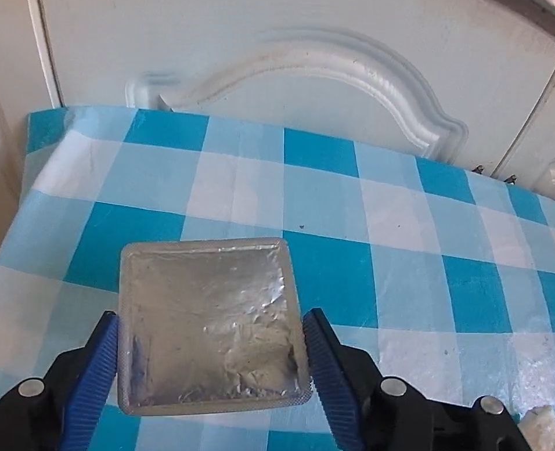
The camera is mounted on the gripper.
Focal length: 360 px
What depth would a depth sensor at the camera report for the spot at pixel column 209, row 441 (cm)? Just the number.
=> 13.3
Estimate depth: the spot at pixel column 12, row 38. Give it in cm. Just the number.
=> 18.1
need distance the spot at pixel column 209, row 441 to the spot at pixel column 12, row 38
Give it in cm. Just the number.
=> 29.2
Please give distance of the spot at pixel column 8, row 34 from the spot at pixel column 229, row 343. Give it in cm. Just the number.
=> 26.3
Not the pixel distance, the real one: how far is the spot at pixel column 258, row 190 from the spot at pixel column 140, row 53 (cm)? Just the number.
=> 12.7
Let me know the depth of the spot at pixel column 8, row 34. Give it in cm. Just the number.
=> 17.8
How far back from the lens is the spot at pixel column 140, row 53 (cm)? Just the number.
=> 21.4
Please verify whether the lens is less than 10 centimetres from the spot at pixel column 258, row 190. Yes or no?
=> no
